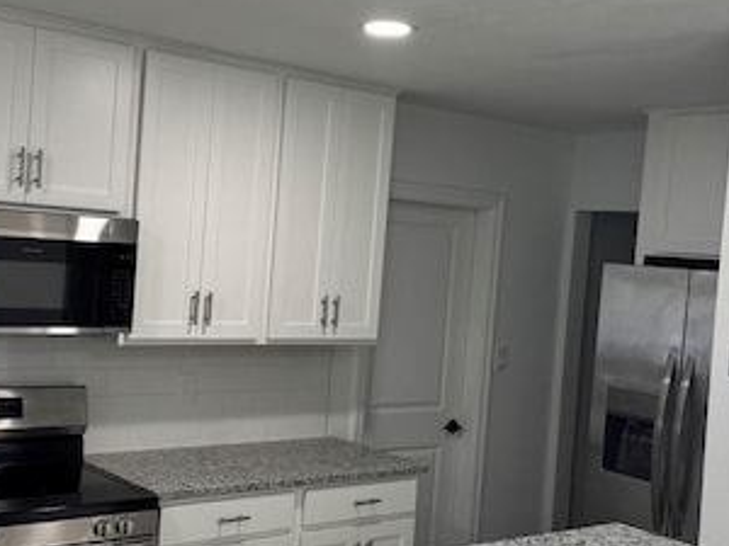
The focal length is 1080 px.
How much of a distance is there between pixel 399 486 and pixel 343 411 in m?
0.55

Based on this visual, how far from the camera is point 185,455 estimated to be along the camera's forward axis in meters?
3.98

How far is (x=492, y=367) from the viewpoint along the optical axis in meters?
5.11

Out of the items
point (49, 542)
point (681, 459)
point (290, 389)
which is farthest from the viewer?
point (290, 389)

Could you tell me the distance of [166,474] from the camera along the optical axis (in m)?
3.65

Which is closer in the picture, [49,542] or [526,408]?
[49,542]

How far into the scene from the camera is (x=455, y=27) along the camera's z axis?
3.14 m

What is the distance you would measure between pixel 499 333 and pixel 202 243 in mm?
1869

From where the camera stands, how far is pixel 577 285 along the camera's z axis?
17.6ft

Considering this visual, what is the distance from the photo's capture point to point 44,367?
3.70 meters

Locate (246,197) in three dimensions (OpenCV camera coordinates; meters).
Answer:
(-0.43, -0.27, 3.86)

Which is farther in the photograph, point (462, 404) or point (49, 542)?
point (462, 404)

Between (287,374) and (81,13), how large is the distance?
1.77m

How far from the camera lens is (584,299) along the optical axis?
17.7 ft

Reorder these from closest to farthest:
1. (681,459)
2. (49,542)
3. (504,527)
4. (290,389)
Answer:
(49,542), (681,459), (290,389), (504,527)

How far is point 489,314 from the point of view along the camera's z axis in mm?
5072

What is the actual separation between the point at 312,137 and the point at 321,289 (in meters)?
0.58

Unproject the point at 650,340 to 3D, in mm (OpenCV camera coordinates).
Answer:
(1026, 246, 3922)

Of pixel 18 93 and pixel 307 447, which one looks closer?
pixel 18 93

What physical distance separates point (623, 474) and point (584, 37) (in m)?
1.72

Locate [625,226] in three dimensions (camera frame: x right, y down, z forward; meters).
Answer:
(1.29, -0.23, 5.40)

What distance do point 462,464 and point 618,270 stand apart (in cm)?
148

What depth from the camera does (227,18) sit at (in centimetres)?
318
